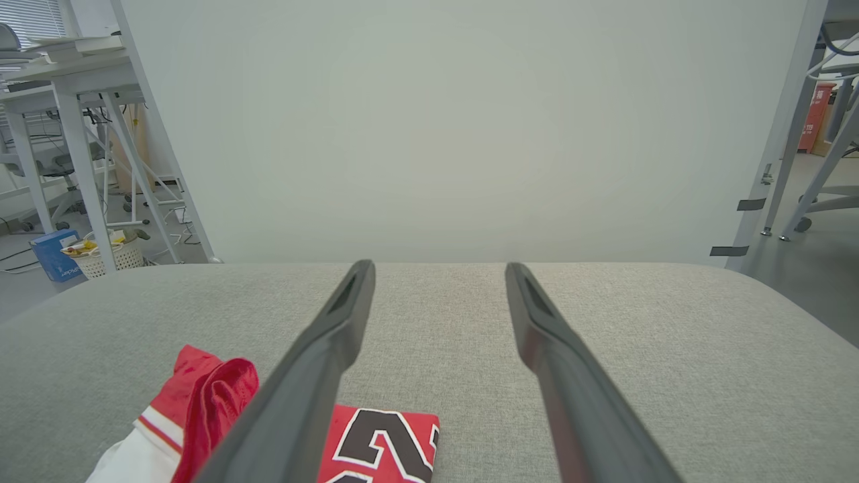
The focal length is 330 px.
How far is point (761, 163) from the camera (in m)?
0.533
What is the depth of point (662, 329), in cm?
32.1
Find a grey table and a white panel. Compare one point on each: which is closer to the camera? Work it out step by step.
Grey table: pixel (670, 349), depth ≈ 29.6 cm
White panel: pixel (469, 133), depth ≈ 60.8 cm
Comparison: 29.6 < 60.8
Closer: grey table
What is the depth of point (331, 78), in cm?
61.7
